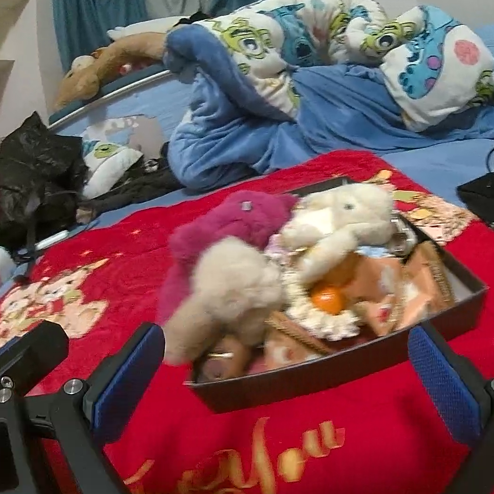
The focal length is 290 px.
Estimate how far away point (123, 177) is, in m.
1.10
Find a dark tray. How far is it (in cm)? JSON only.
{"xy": [353, 363], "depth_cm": 16.7}
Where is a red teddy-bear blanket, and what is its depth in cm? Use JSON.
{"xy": [361, 456], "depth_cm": 12.3}
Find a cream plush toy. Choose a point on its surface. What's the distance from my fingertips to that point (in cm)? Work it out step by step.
Where the fingertips would meet: at (287, 319), depth: about 12.9 cm
Cream plush toy: at (337, 220), depth: about 22.9 cm
Forward = object depth - fingertip depth = 22.9 - 12.9 = 10.0 cm
Right of the fingertips: about 4.1 cm
Down from the fingertips: about -5.2 cm
Total distance = sqrt(forward^2 + right^2 + down^2) = sqrt(10.0^2 + 4.1^2 + (-5.2)^2) = 12.0 cm
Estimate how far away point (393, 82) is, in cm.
70.0
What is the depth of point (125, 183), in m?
1.03
